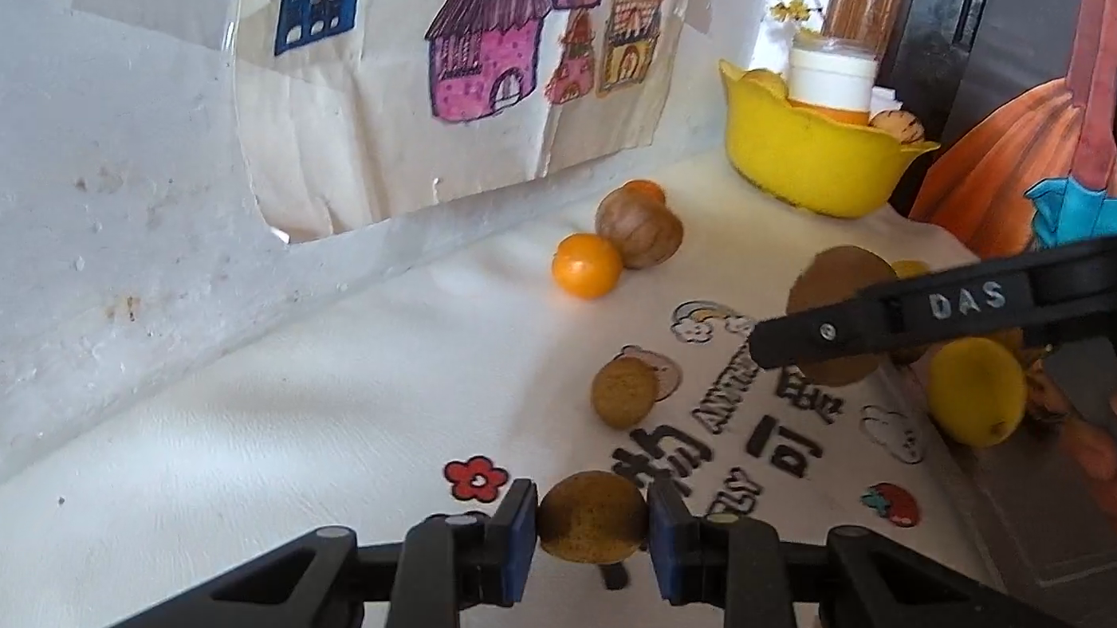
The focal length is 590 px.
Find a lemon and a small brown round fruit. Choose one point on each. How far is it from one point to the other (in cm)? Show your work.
Lemon: pixel (977, 394), depth: about 24.9 cm
Small brown round fruit: pixel (645, 229), depth: about 32.7 cm
Offset across the image: about 18.6 cm
Depth offset = 32.7 - 24.9 = 7.8 cm
Straight-line distance = sqrt(offset across the image^2 + depth offset^2) = sqrt(18.6^2 + 7.8^2) = 20.2 cm
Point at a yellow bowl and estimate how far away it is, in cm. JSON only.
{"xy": [808, 160], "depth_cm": 46.1}
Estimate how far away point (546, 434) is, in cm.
22.4
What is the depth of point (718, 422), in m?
0.251
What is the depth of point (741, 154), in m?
0.513
